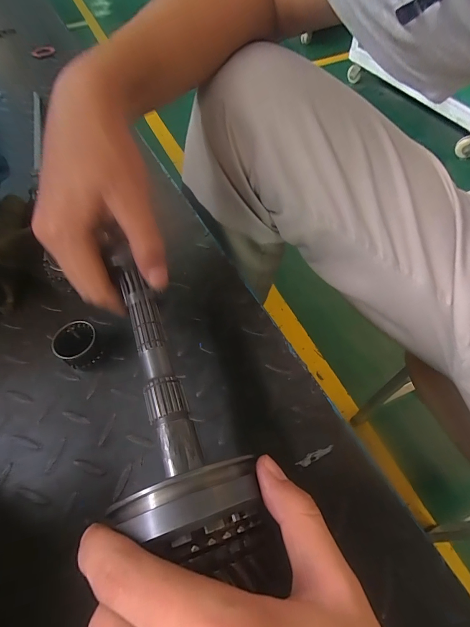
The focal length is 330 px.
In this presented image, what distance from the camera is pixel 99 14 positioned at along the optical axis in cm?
208.1

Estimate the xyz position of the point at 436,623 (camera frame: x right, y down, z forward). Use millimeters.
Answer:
(105, 161, 166)

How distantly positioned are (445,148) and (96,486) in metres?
1.863

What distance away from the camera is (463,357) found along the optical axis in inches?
15.80

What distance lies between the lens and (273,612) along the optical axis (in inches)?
4.37

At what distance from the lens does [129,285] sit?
23.3 cm

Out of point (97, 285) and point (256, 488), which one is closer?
point (256, 488)

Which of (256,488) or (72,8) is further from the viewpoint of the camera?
(72,8)

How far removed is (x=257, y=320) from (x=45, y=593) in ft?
0.745

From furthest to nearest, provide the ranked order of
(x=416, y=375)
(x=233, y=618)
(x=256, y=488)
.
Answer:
1. (x=416, y=375)
2. (x=256, y=488)
3. (x=233, y=618)

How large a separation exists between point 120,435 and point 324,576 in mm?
164

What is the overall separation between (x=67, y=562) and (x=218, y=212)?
345 millimetres

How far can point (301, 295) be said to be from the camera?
102.9 centimetres

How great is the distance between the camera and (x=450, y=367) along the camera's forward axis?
0.437 m

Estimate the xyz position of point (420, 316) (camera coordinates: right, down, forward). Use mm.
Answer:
(238, 4, 419)

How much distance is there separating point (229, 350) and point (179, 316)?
0.057 m

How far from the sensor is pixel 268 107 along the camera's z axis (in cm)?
32.4

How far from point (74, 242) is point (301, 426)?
196 millimetres

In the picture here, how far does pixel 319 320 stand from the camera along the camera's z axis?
1044mm

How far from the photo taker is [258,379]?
0.256m

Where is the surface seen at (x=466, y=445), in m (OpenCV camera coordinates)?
(0.326, 0.186, 0.455)

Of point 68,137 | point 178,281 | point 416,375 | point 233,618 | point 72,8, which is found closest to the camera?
point 233,618

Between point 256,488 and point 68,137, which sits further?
point 68,137
